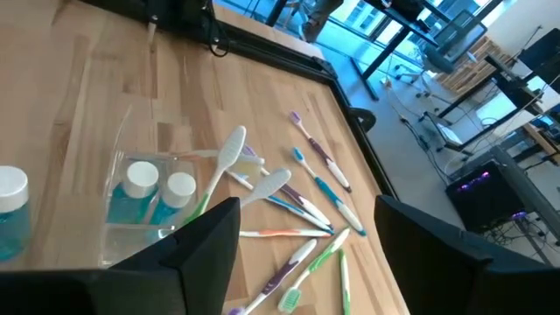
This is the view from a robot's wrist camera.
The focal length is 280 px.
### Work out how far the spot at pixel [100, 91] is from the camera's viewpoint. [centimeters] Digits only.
35.0

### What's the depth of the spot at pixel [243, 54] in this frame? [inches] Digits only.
22.7

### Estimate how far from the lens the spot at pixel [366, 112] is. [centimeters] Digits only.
65.5

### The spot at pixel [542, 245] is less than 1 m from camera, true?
nope

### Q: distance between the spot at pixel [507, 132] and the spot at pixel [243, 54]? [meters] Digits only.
3.497

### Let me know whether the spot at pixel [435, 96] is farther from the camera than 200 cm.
yep

